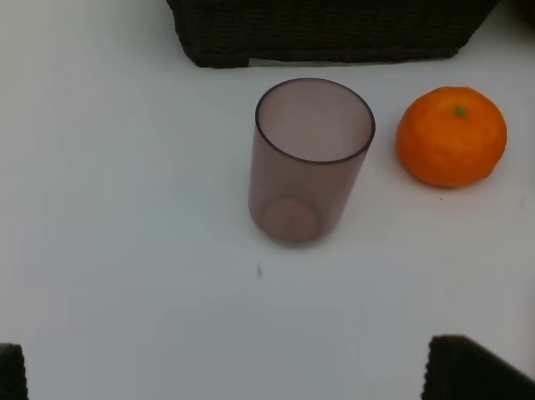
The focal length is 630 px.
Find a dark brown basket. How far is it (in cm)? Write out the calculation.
Position in the image: (327, 26)
Endpoints: (172, 10), (491, 10)
Size in the image = 491 - 172 = 319 px
True size ≈ 24.0 cm
Depth = focal length × true size / size in the image = 630 × 24.0 / 319 = 47.4 cm
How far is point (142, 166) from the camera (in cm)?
47.0
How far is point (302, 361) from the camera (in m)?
0.385
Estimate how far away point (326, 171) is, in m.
0.358
